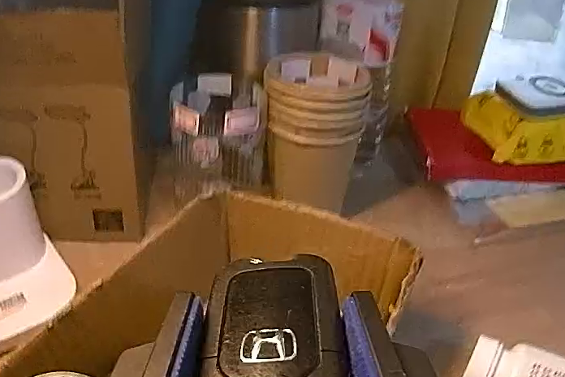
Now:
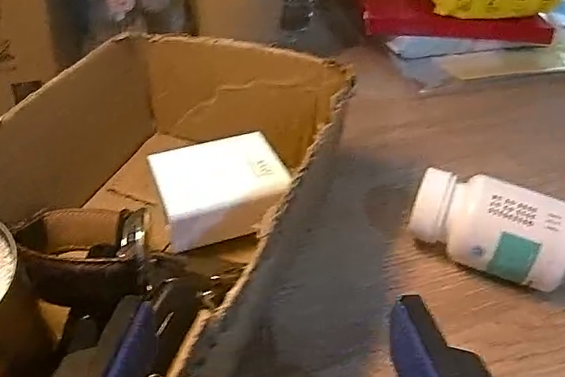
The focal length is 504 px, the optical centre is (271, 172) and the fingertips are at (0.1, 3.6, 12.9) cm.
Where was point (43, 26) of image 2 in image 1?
[129, 163]
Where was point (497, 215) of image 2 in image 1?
out of view
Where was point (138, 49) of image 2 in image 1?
[222, 207]
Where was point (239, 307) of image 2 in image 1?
out of view
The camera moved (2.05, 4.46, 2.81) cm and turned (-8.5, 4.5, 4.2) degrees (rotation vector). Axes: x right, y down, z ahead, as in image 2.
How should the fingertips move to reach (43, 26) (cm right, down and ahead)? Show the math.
Match in image 1: (129, 163)
Lens distortion: too large to triangulate
Depth ≈ 27.5 cm
Right of the camera ≈ -13.9 cm
Down from the camera ≈ -8.9 cm
From the fingertips = (right, down, depth) - fingertips = (-13.9, -8.9, 27.5) - (0.1, 3.6, 12.9) = (-14.0, -12.5, 14.6) cm
Between the fingers? no
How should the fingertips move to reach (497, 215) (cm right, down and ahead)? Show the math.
Match in image 1: out of view, so can't triangulate
Depth ≈ 19.9 cm
Right of the camera ≈ 9.6 cm
Down from the camera ≈ 1.8 cm
From the fingertips = (right, down, depth) - fingertips = (9.6, 1.8, 19.9) - (0.1, 3.6, 12.9) = (9.5, -1.8, 7.0) cm
Between the fingers? no
